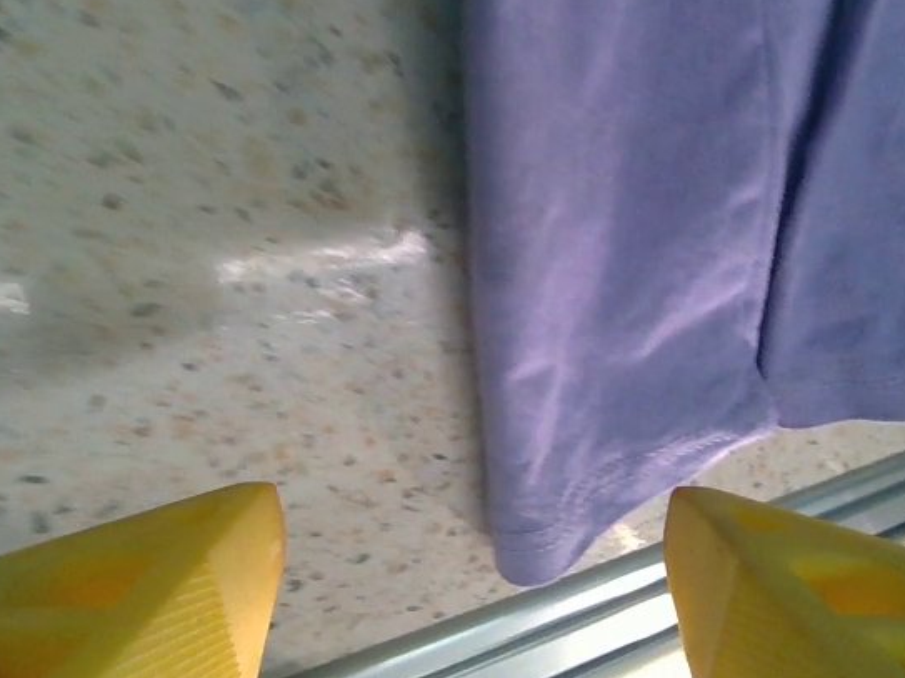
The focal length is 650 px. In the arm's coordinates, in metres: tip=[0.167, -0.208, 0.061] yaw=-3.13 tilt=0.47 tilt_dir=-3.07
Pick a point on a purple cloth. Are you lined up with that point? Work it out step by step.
Purple cloth: pixel (732, 84)
Going straight down, the gripper lands at: (360, 352)
Offset right in the image ≈ 0.087 m
Offset up in the image ≈ 0.049 m
Image right, in the arm's axes = (cos(yaw), sin(yaw)) = (cos(-3.13), sin(-3.13)) = (-1.000, -0.012)
Image up, in the arm's axes = (-sin(yaw), cos(yaw)) = (0.012, -1.000)
Move = offset right · image right + offset up · image up = 0.087 · (-1.000, -0.012) + 0.049 · (0.012, -1.000) = (-0.086, -0.050) m
New position = tip + move = (0.167, -0.208) + (-0.086, -0.050) = (0.081, -0.258) m
Length of the move = √((-0.086)² + (-0.050)²) = 0.099 m
Lined up (within 0.02 m)? 0.099 ≥ 0.02, so no
